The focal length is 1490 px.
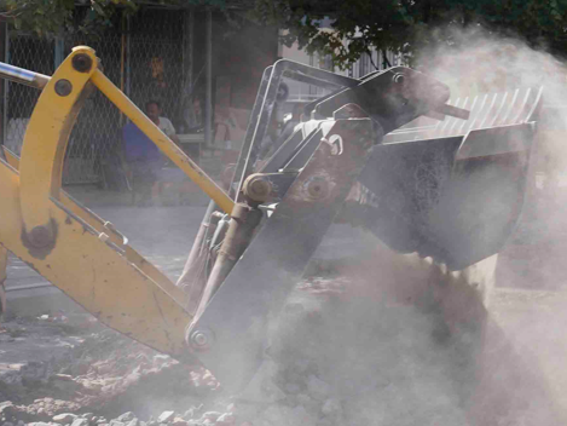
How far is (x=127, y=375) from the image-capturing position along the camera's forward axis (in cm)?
847

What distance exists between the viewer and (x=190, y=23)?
870 inches

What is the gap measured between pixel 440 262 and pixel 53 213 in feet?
6.76

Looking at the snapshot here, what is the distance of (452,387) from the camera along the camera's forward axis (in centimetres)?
805

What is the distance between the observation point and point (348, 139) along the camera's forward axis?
7234 millimetres

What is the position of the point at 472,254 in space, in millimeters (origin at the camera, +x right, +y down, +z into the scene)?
(986, 222, 7795)

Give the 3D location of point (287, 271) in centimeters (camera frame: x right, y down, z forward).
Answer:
(2, 28, 722)

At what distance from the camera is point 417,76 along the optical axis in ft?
26.1

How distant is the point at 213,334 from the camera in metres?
7.19

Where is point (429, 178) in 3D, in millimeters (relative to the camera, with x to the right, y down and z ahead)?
(746, -174, 7615)

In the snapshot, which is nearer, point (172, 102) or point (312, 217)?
point (312, 217)

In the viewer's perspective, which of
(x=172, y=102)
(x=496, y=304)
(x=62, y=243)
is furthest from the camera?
(x=172, y=102)

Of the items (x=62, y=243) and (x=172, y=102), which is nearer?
(x=62, y=243)

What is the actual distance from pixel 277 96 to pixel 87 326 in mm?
2733

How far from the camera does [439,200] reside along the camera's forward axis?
768 cm

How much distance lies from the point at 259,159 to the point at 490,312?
1.91 metres

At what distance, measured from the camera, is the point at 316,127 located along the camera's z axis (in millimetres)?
7573

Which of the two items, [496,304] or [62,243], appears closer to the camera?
[62,243]

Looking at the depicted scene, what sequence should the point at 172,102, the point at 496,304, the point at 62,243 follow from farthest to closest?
the point at 172,102 > the point at 496,304 > the point at 62,243

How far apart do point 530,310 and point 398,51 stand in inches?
442

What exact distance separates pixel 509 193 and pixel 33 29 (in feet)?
16.3

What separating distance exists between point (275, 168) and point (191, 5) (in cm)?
1347

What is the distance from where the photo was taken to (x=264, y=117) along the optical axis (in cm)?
871
